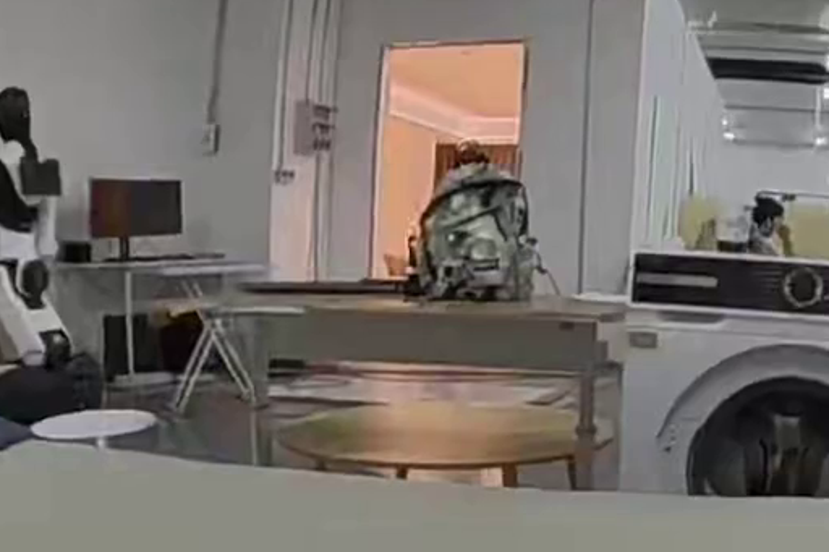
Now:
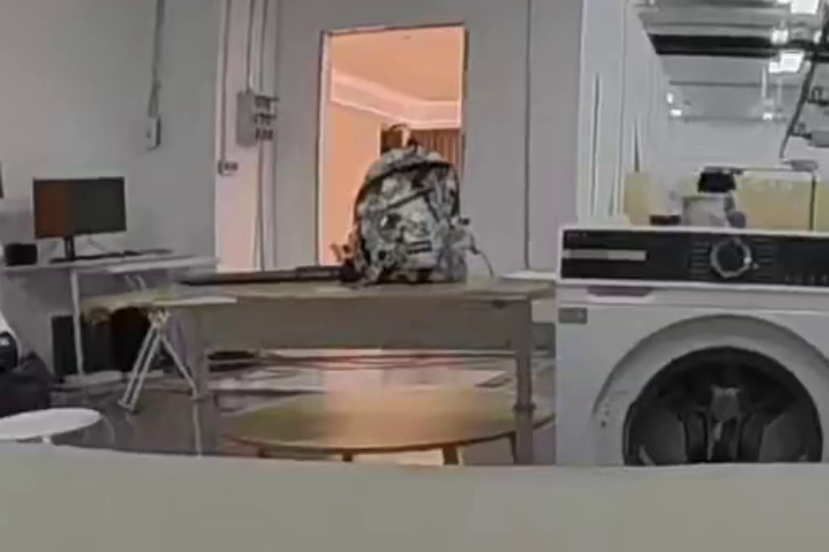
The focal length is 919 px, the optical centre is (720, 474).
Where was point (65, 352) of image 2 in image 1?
[116, 351]
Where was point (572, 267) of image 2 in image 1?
[642, 292]
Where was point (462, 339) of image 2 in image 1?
[523, 357]
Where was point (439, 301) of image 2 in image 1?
[504, 320]
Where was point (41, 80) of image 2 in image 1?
[100, 80]
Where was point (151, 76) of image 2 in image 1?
[210, 82]
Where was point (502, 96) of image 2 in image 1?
[560, 114]
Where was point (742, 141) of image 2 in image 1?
[794, 167]
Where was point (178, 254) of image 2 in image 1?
[233, 260]
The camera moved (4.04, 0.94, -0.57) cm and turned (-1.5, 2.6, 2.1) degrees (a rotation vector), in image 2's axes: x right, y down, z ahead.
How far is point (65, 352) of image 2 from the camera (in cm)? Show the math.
Match in image 1: (116, 351)
Lens distortion: too large to triangulate
Depth ≈ 471.1 cm
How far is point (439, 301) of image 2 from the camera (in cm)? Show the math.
Match in image 1: (504, 320)
Lens distortion: too large to triangulate
Depth ≈ 161.2 cm
